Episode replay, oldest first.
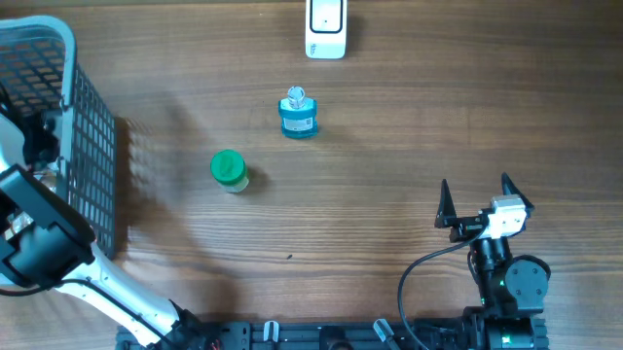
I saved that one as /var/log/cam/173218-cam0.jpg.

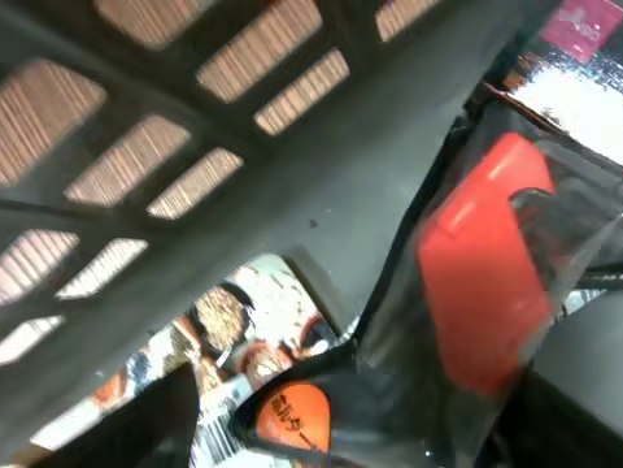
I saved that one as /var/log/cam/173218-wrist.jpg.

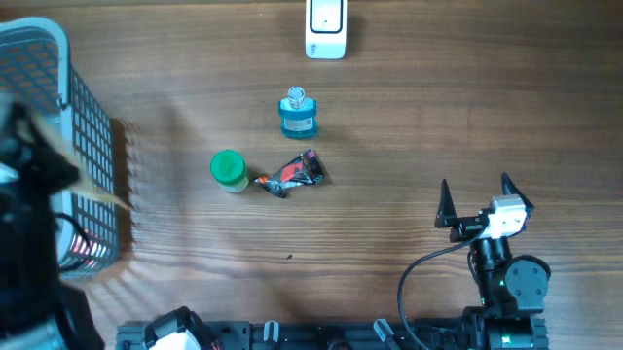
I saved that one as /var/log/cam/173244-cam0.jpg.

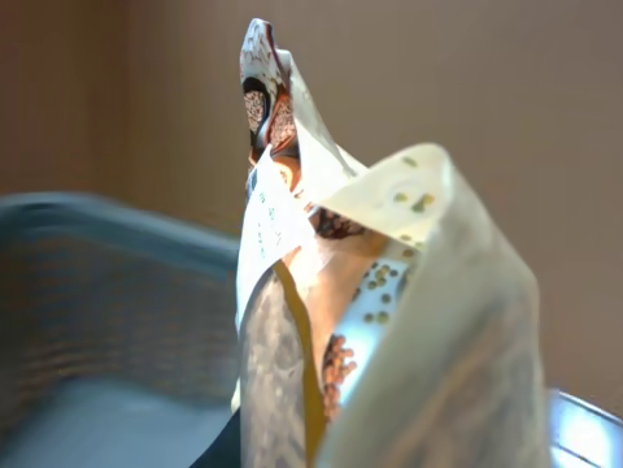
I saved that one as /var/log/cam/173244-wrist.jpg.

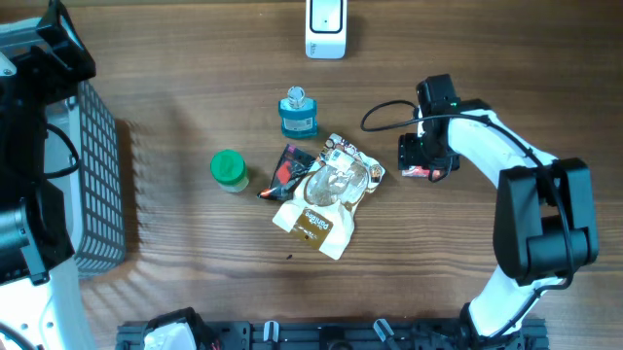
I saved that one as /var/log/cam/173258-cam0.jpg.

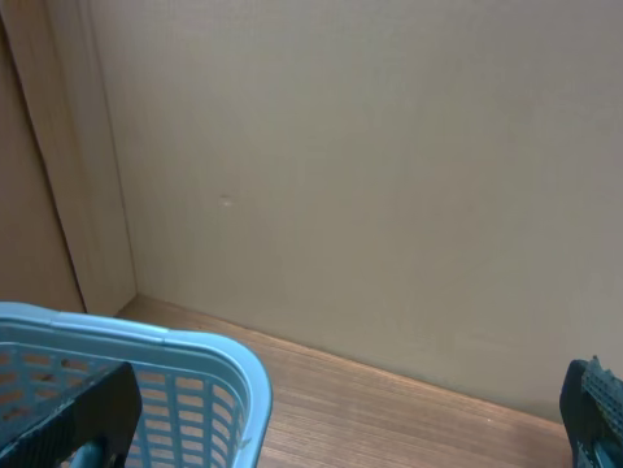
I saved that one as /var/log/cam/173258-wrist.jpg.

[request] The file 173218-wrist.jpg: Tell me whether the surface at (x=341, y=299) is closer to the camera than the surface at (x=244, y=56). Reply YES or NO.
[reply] NO
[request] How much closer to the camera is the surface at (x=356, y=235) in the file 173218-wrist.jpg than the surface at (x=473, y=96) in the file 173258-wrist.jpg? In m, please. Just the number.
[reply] 0.317
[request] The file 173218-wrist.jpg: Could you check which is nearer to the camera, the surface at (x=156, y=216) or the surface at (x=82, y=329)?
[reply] surface at (x=156, y=216)
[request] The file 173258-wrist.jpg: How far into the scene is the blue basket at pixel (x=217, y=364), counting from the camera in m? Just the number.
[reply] 0.370
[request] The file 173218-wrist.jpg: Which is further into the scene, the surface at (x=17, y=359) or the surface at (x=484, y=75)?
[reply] surface at (x=17, y=359)
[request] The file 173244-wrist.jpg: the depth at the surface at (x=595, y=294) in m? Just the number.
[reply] 0.585
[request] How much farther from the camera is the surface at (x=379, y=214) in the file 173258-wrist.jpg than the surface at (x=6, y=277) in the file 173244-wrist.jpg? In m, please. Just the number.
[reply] 0.143
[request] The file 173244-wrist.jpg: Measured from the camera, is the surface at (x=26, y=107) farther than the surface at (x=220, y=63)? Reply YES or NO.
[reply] NO
